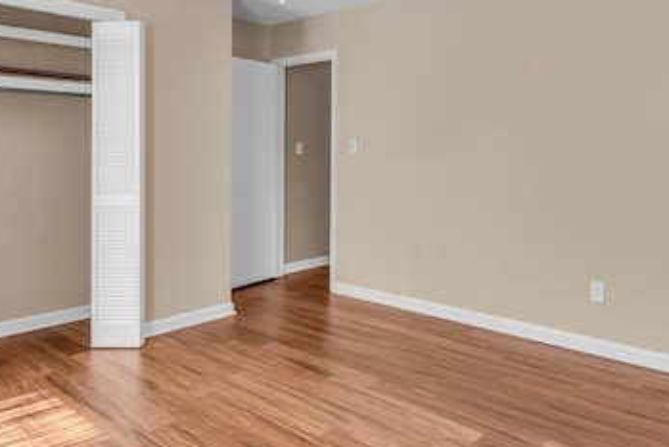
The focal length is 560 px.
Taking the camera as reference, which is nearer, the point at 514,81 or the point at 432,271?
the point at 514,81

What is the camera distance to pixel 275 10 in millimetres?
4873

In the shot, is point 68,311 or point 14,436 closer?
point 14,436

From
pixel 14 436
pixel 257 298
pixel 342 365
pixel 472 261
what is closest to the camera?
pixel 14 436

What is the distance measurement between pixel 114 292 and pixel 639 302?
3.30m

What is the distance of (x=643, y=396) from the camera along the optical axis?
2.87m

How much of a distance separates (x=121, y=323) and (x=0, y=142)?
1448 mm

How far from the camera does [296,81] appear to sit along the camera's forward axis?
225 inches

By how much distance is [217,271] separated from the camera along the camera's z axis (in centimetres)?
448

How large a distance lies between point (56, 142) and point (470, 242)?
10.0 feet

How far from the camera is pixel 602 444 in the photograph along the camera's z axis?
245 cm

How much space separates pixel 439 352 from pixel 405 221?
1.22 metres

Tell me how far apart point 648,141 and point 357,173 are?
2417mm

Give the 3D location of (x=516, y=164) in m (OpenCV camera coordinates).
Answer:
(1.27, -0.42, 3.71)

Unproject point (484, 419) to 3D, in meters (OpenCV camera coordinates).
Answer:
(0.73, 0.93, 2.72)

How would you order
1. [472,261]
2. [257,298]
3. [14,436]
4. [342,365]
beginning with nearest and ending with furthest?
[14,436] → [342,365] → [472,261] → [257,298]

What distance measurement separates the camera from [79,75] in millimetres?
4029

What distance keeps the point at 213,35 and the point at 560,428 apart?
3.49 meters

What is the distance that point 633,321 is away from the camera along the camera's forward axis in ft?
10.6

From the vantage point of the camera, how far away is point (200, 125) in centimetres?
425

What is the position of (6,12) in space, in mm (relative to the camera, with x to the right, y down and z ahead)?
(-2143, -1416, 3841)

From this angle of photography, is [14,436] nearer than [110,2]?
Yes

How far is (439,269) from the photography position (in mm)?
4282
